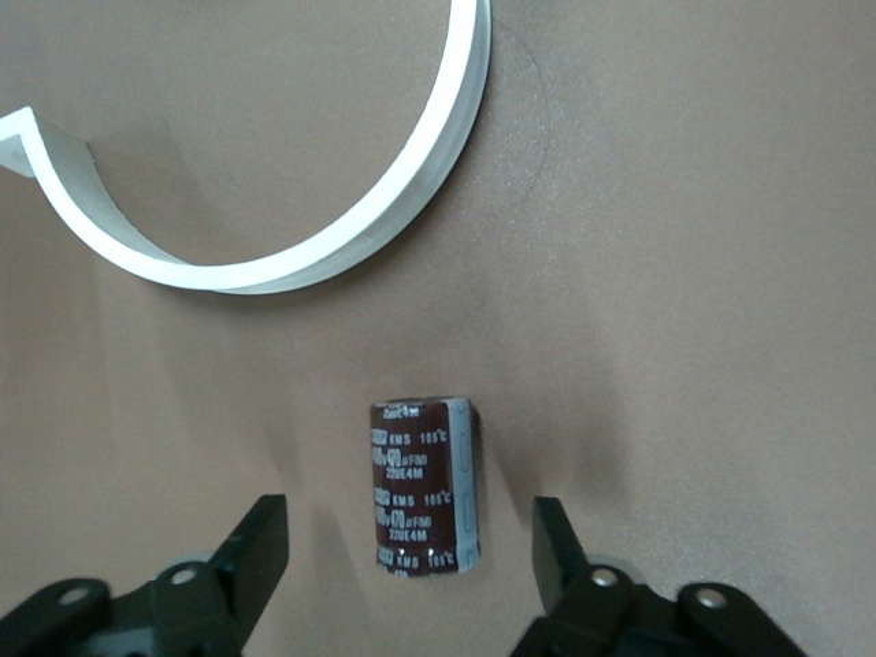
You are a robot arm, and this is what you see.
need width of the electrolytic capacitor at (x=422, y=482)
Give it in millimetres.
Looks like 28 millimetres.

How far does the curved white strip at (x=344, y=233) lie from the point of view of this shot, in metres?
It's 0.147 metres away.

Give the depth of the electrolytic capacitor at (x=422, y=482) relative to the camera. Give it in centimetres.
It's about 13.7 centimetres away.

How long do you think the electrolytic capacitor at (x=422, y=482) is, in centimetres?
close to 4.6 centimetres

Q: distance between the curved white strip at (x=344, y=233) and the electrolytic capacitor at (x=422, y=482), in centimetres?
About 7.1 centimetres apart.

